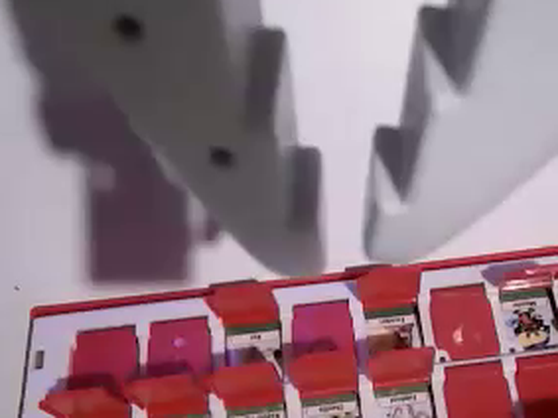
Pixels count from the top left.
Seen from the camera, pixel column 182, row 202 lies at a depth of 32.1 cm.
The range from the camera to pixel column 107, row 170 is 32.2 cm.
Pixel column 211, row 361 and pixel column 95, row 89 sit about 12.3 cm from each other.
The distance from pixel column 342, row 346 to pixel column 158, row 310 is 8.4 cm.
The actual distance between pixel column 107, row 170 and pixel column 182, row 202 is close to 3.3 cm.
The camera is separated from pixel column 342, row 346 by 28.9 cm.
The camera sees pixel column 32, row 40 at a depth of 31.6 cm.
